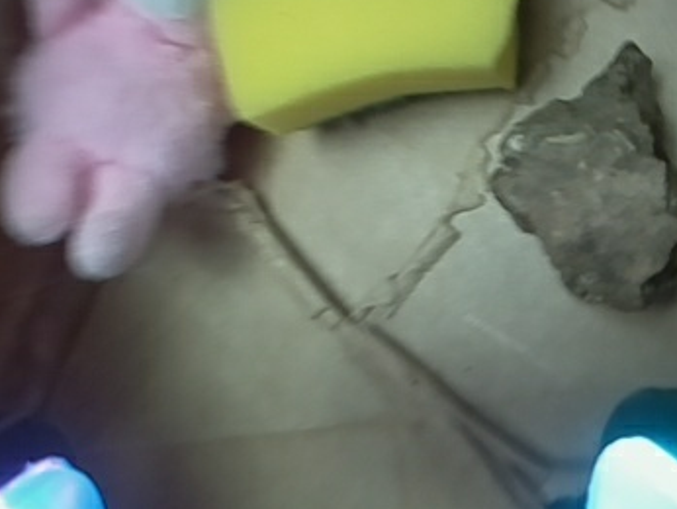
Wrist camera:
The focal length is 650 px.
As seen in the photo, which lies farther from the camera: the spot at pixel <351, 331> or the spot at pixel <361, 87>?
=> The spot at pixel <351, 331>
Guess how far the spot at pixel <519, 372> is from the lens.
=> 0.12 m
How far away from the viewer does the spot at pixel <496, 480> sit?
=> 0.12 m
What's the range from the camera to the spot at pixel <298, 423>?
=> 0.13 m
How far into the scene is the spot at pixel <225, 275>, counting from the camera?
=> 0.14 m
